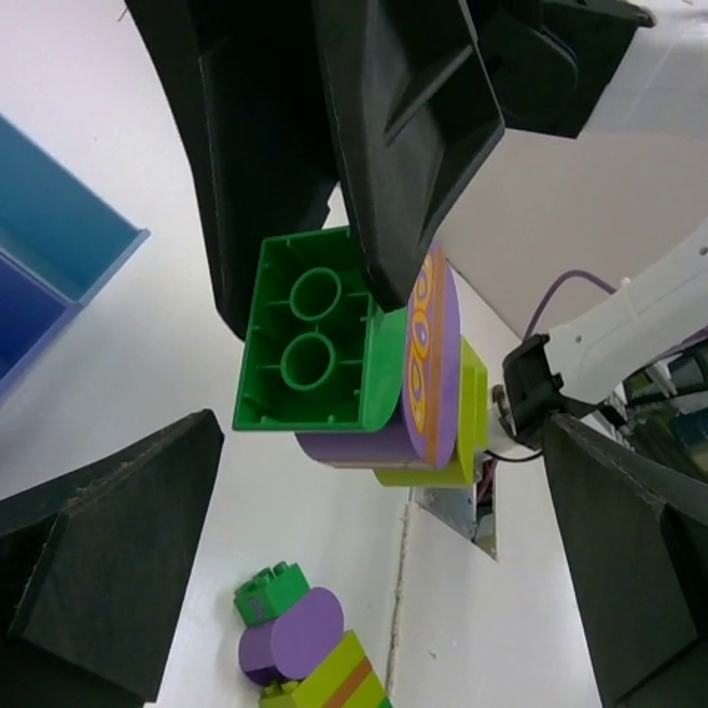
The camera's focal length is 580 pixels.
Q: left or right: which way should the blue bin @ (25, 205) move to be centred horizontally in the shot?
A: right
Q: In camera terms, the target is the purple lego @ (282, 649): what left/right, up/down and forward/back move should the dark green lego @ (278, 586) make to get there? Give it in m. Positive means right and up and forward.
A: +0.006, -0.030, -0.017
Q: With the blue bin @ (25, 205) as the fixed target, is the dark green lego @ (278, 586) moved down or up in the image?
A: up
